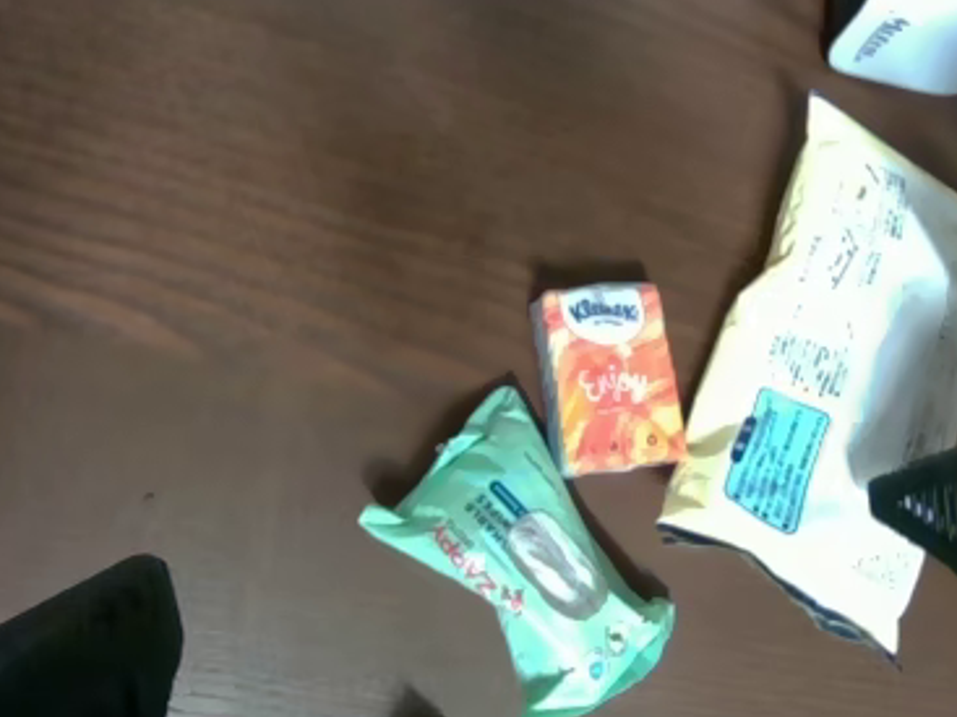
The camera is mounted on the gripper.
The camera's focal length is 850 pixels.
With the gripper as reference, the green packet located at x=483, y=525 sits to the left.
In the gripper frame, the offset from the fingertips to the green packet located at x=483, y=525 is 3.3 cm to the left, 13.4 cm down and 17.1 cm forward.
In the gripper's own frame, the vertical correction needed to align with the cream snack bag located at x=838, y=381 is 11.9 cm down.
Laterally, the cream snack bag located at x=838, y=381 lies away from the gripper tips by 11.5 cm to the right.
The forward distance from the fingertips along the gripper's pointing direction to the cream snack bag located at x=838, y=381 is 24.7 cm.
